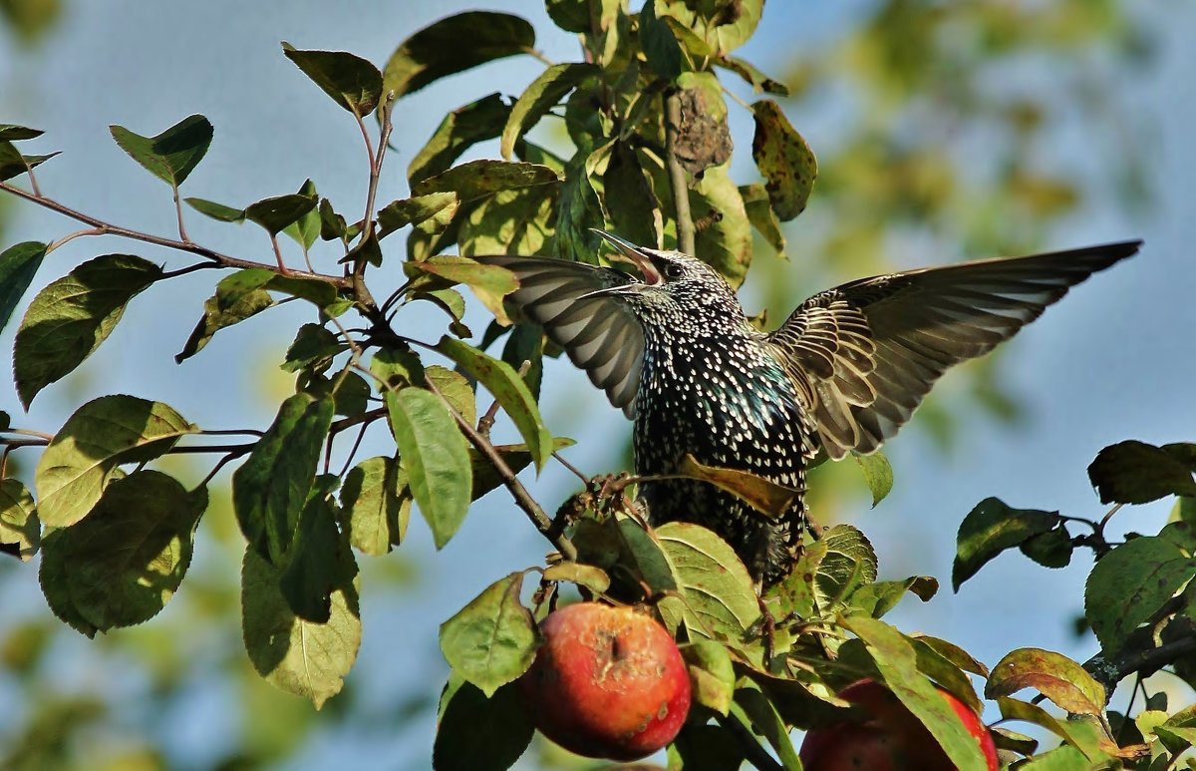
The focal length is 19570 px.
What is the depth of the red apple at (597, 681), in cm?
649.0
